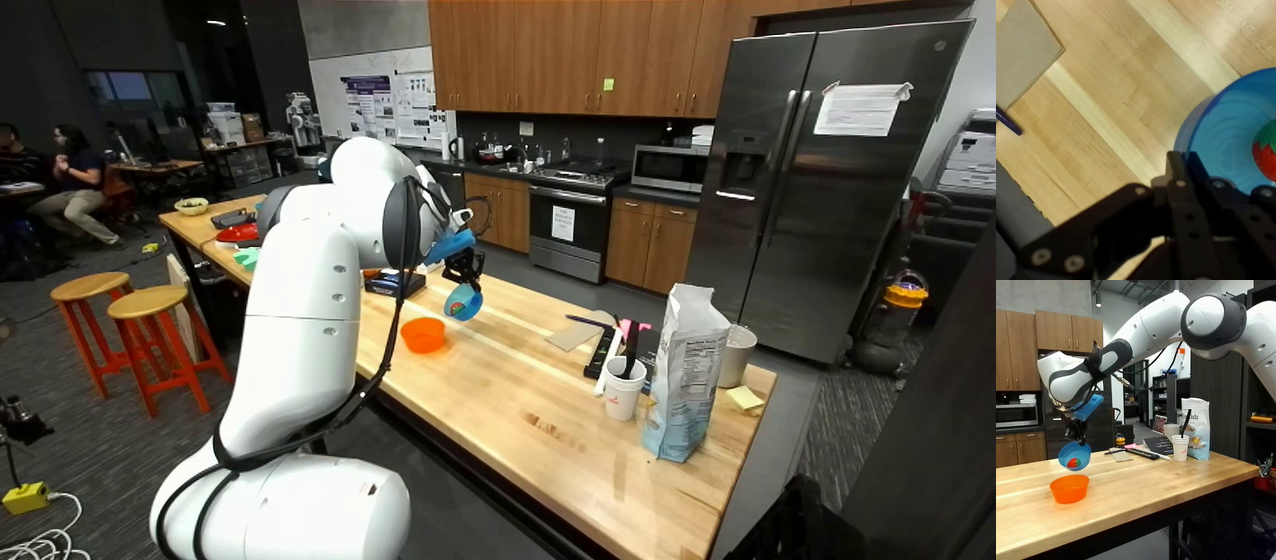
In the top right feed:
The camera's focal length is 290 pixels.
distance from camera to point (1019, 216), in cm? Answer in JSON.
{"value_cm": 167.0}

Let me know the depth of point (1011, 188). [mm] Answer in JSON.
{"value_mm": 1621}

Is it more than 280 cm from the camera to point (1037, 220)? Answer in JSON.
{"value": false}

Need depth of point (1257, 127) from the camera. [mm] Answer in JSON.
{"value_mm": 206}

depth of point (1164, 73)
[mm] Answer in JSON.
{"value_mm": 292}

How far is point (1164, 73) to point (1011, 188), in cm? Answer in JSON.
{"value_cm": 155.8}

